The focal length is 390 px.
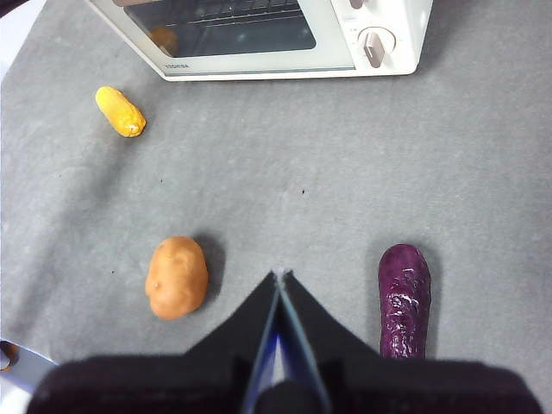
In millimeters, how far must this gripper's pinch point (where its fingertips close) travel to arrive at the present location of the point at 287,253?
290

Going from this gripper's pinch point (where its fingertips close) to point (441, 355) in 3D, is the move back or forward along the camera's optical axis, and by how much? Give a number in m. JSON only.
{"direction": "forward", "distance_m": 0.196}

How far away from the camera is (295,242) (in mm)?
423

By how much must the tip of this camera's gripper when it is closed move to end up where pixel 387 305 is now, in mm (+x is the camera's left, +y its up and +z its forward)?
(-87, -57, 190)

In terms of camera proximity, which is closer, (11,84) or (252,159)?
(252,159)

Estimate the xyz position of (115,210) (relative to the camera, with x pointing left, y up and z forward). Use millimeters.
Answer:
(238, -7, 553)

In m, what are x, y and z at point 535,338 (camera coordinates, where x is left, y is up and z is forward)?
(-0.200, -0.105, 0.309)

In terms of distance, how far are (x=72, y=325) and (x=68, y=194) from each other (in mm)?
211

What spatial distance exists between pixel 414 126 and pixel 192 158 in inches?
11.37

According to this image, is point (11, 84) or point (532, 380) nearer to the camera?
point (532, 380)

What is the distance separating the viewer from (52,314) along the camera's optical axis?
526 millimetres

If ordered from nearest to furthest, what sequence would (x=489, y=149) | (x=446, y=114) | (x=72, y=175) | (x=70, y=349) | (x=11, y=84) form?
1. (x=489, y=149)
2. (x=446, y=114)
3. (x=70, y=349)
4. (x=72, y=175)
5. (x=11, y=84)

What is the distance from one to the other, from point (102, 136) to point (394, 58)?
1.534ft

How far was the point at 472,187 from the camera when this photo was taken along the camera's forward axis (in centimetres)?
37.1

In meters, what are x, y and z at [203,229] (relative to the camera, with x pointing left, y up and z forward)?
(0.098, -0.030, 0.479)

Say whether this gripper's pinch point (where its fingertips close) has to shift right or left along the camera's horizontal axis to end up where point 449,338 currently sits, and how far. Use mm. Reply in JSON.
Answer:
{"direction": "right", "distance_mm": 142}

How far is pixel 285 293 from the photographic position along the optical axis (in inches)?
4.35

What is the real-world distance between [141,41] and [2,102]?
50.3 centimetres

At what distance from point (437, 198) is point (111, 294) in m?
0.406

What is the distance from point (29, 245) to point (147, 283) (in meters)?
0.302

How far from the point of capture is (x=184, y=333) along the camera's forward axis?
0.436m

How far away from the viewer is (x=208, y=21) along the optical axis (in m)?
0.437

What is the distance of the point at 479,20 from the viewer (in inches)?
17.16

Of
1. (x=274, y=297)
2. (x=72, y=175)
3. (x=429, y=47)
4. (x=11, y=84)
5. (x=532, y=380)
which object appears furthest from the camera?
(x=11, y=84)

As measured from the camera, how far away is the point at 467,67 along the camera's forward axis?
0.421 meters

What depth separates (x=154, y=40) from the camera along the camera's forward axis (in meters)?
0.497

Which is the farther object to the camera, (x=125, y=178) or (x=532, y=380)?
(x=125, y=178)
